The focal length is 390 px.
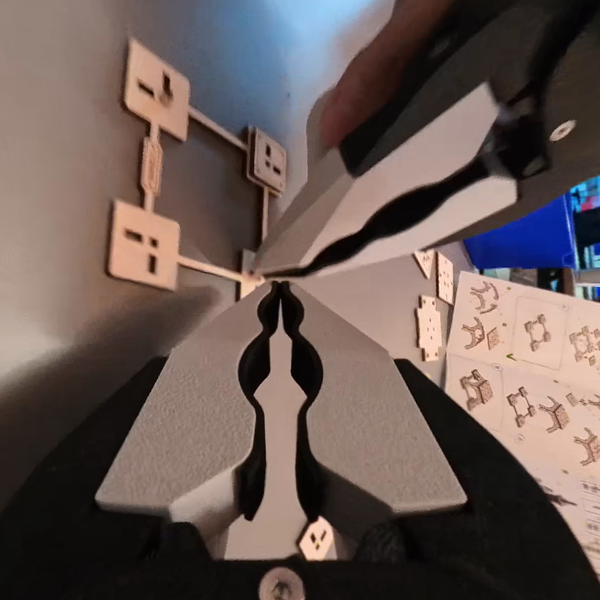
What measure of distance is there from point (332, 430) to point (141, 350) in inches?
3.29

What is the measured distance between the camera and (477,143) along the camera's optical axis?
123mm

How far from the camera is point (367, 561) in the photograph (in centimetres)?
5.2

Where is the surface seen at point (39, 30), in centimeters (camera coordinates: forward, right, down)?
(11.7, -7.8, -8.0)

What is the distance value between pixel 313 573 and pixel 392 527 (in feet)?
0.051

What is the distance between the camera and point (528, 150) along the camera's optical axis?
0.138 m

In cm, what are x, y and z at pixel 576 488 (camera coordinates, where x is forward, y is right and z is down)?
(32.5, 22.5, 15.5)

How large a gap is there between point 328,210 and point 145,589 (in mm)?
115

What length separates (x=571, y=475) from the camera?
334mm

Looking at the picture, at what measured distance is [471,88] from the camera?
10.7 centimetres

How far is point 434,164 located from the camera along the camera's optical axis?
0.127 m

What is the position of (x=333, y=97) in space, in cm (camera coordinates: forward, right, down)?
(13.7, 1.1, -6.8)

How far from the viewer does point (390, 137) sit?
0.114 metres

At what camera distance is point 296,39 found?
0.758 feet

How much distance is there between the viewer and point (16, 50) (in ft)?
0.366

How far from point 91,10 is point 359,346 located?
13.9cm
